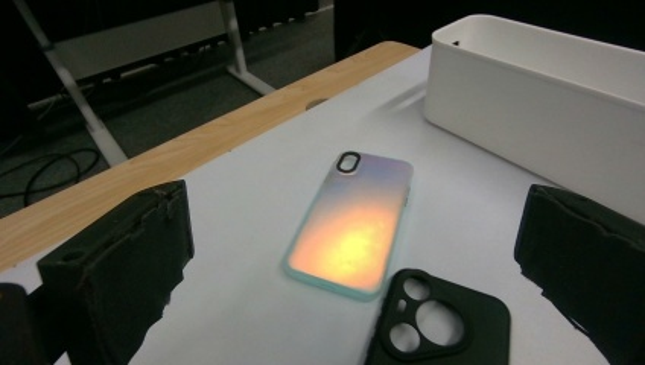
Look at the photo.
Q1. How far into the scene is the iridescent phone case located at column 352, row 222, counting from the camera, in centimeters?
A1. Roughly 27 centimeters from the viewpoint.

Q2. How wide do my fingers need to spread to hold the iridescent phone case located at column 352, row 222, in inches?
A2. 3 inches, roughly.

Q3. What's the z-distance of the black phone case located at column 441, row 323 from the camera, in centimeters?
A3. It's about 21 centimeters away.

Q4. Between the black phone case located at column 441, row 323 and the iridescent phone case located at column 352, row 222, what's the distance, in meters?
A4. I'd say 0.10 meters.

